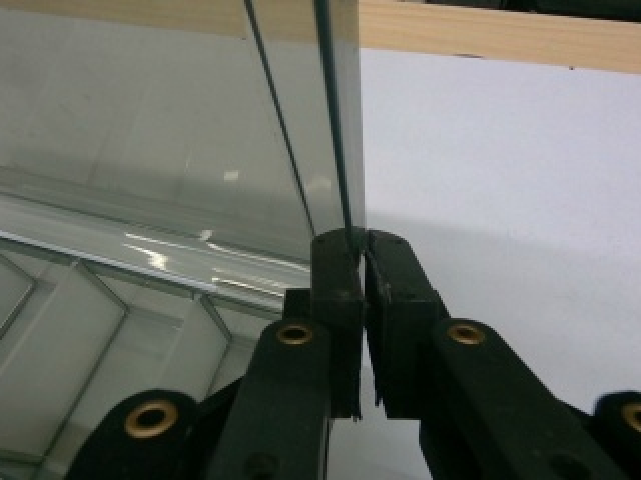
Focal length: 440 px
The camera depth at the spot at pixel x=583, y=405 is 153 millimetres.
Weighing the spot at pixel x=391, y=109 against the spot at pixel x=37, y=385 for camera distance, the nearer is the spot at pixel x=37, y=385.
The distance between the camera and the spot at pixel x=171, y=291 comes out to 147 millimetres.
Along the camera's viewing axis, the spot at pixel x=315, y=329 is 71 millimetres out.
Between the spot at pixel x=391, y=109 and the spot at pixel x=583, y=405, the distance is 167 millimetres.
